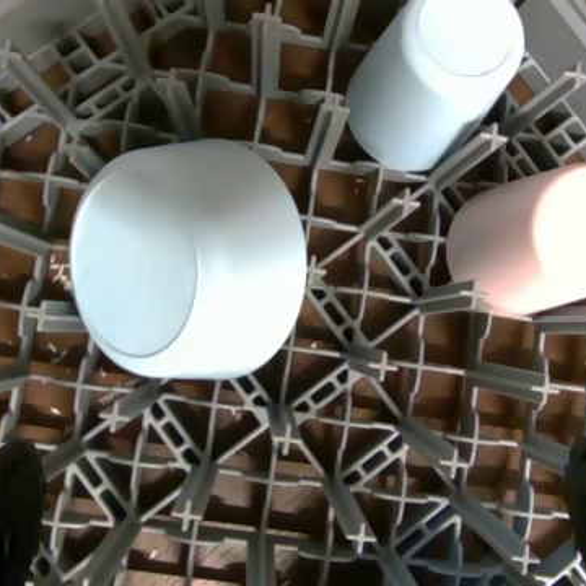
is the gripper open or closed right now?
it's open, with the dark fingertips far apart at the left and right edges.
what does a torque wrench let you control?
it lets you control how tightly a bolt or nut is turned.
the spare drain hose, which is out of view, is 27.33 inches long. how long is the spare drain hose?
the spare drain hose is 27.33 inches long.
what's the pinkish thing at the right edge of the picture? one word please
cup
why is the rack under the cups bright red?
the rack isn't red, it's grey.
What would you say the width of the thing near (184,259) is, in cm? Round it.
Roughly 11 cm.
